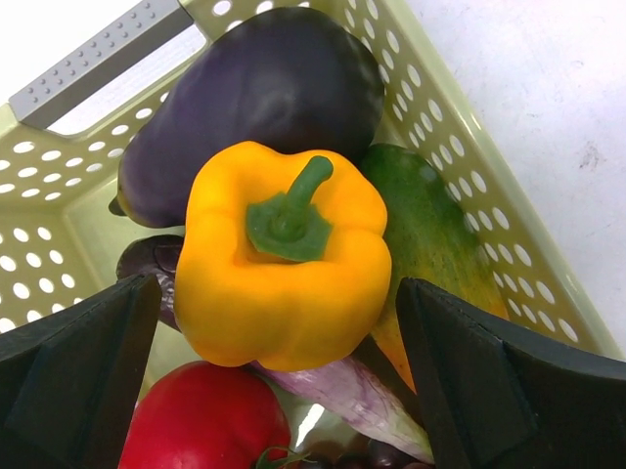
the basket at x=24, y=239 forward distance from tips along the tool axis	5.6cm
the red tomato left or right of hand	left
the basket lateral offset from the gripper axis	left: 13.1cm
